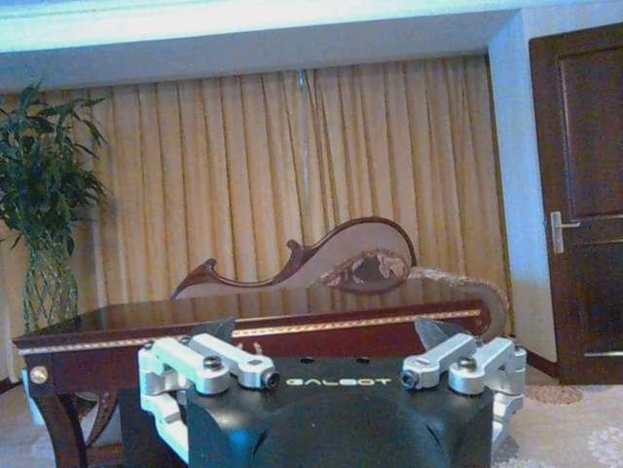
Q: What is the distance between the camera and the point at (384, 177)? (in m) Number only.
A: 3.14
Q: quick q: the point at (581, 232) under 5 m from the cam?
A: yes
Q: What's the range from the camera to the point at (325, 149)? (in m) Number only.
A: 3.12
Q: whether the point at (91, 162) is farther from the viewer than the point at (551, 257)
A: yes
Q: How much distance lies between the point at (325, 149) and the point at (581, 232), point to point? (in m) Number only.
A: 1.84
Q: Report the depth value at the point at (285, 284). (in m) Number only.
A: 2.54
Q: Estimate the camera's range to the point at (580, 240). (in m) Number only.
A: 2.13
